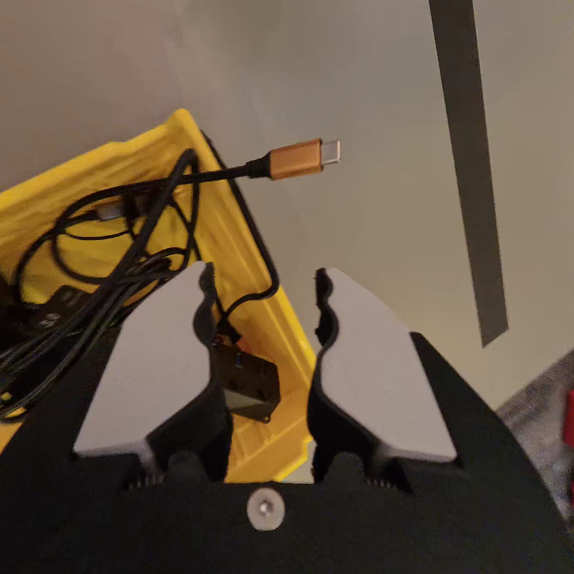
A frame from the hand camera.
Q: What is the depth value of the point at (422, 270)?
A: The camera is 35.3 centimetres from the point at (422, 270).
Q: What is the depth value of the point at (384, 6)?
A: The camera is 26.6 centimetres from the point at (384, 6).
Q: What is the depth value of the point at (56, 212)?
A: The camera is 16.3 centimetres from the point at (56, 212).
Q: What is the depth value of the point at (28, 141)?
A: The camera is 18.9 centimetres from the point at (28, 141).
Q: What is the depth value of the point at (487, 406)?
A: The camera is 7.3 centimetres from the point at (487, 406).
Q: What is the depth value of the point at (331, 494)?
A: The camera is 5.1 centimetres from the point at (331, 494).
